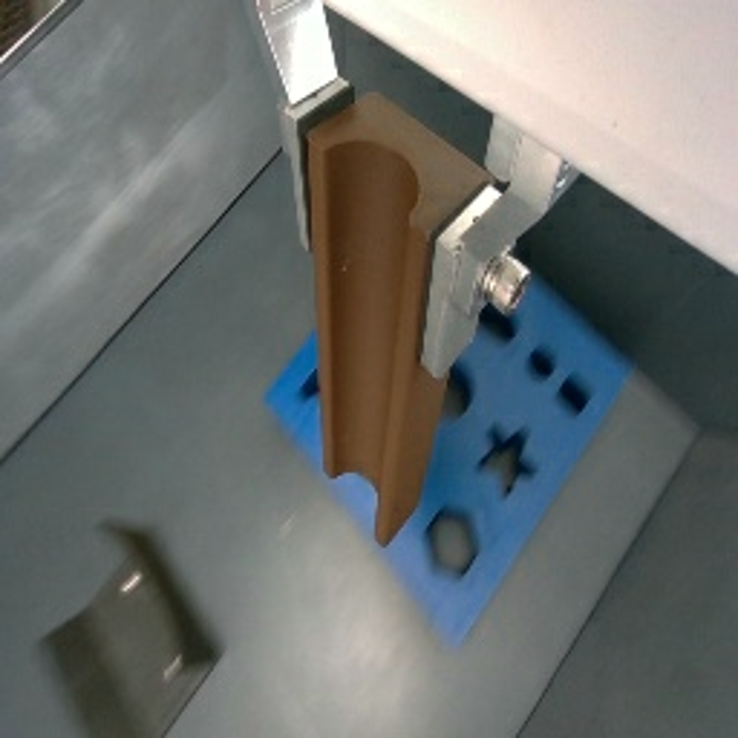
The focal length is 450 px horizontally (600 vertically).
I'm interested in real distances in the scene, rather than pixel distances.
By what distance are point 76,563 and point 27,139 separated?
1.070 ft

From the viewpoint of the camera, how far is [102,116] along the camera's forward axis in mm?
475

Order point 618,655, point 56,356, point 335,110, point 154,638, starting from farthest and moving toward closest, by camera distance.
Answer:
point 56,356 → point 154,638 → point 618,655 → point 335,110

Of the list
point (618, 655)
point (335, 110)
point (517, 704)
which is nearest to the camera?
point (335, 110)

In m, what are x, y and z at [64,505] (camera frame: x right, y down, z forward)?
(-0.309, 0.108, 0.465)

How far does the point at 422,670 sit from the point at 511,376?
20.5cm

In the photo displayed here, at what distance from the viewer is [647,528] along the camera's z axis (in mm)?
385

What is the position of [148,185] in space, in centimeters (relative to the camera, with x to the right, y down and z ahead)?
(-23.8, -15.4, 50.1)

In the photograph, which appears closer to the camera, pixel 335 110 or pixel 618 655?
pixel 335 110

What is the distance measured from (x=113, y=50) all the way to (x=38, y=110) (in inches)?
3.49

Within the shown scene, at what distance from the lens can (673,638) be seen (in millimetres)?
326

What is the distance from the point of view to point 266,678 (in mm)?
397

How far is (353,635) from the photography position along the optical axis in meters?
0.40

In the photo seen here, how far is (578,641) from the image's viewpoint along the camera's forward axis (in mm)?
369

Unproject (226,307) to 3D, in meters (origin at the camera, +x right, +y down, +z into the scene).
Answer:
(-0.151, -0.052, 0.506)

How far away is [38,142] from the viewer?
45.7cm

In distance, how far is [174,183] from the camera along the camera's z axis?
1.675 ft

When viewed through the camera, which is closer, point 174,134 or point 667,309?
point 667,309

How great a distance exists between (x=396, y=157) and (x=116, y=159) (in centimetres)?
47.1

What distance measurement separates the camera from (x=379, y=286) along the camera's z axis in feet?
0.52

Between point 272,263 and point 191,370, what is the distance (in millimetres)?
126

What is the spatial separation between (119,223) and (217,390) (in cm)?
18.0

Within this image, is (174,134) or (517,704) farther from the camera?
(174,134)
